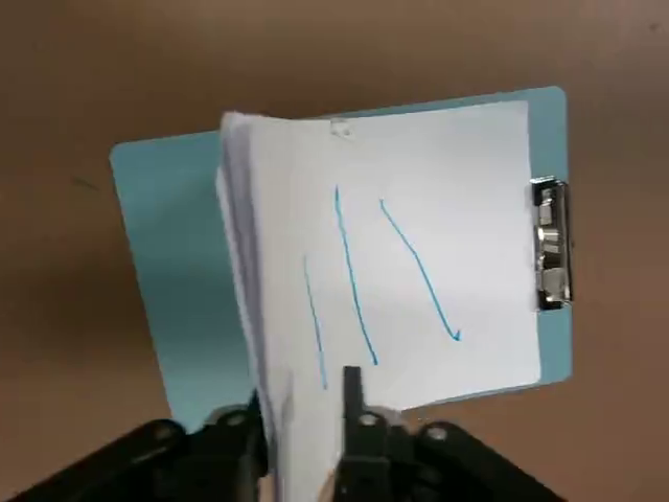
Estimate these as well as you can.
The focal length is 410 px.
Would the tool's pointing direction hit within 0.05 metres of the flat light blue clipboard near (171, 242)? no
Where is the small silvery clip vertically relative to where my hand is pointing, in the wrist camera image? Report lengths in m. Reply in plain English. Estimate: 0.042 metres up.
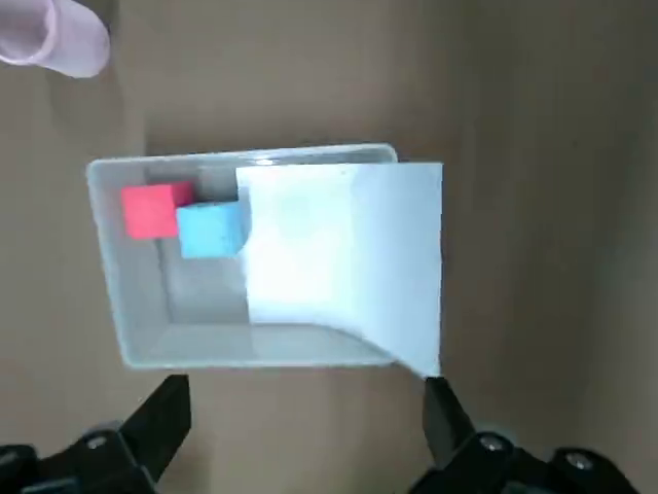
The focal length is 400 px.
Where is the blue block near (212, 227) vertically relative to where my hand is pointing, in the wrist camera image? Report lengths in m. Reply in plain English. Estimate: 0.040 metres up.
